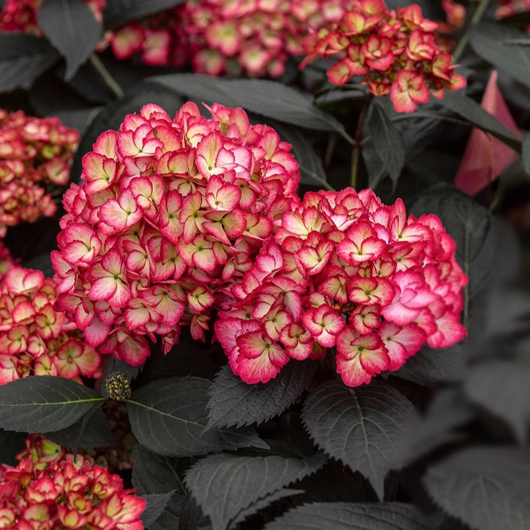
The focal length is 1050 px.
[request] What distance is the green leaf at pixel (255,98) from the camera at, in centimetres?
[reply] Depth: 72.0 centimetres.
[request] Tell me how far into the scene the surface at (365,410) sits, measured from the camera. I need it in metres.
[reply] The camera is 0.579 metres from the surface at (365,410).
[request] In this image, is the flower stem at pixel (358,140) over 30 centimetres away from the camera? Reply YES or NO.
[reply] YES
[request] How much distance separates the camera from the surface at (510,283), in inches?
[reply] Approximately 20.0 inches.
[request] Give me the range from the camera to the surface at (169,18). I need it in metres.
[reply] 0.918 metres or so.
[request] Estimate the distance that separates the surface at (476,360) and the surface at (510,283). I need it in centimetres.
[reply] Roughly 4.1 centimetres in a straight line.
